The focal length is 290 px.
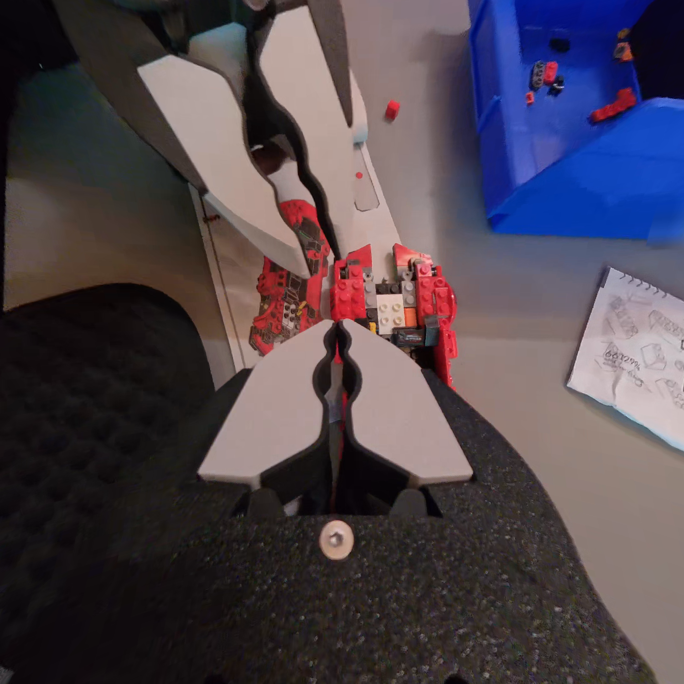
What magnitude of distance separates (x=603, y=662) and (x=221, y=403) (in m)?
0.085

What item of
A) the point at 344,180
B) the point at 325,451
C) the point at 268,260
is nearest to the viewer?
the point at 325,451

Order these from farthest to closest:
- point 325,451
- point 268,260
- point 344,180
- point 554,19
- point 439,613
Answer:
point 554,19 → point 268,260 → point 344,180 → point 325,451 → point 439,613

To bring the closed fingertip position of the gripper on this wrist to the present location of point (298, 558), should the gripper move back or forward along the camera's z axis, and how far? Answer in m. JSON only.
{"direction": "back", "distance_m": 0.096}

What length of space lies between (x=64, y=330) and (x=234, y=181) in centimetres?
12.8

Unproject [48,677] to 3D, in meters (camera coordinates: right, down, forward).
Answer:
(-0.040, 0.046, 0.039)

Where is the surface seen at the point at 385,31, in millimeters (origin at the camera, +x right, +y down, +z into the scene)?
(35, -248, 229)

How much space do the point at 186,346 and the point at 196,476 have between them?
0.384 feet

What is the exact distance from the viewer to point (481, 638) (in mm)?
40

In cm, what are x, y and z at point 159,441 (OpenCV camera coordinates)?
(-9.4, 5.1, 14.7)

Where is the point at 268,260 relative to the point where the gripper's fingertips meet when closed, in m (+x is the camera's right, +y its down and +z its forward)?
(-0.047, -0.043, 0.044)

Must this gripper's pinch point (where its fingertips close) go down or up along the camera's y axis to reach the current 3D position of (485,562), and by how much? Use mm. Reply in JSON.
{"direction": "down", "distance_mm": 46}

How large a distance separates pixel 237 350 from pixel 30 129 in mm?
208

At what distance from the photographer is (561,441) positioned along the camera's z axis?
0.180 meters

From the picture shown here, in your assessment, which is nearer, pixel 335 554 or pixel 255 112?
pixel 335 554

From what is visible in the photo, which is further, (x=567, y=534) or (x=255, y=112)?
(x=255, y=112)

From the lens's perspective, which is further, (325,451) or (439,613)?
(325,451)

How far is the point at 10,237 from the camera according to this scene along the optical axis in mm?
179

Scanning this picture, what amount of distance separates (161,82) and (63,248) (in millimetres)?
142

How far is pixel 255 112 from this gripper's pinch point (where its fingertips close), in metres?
0.105

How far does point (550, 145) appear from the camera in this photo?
0.217 metres

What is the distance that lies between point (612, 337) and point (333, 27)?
0.232 m

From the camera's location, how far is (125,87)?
0.318 feet

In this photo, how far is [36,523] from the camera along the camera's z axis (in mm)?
137

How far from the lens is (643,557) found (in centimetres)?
17.1

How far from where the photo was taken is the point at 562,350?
0.191m

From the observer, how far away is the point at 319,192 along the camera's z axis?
128mm
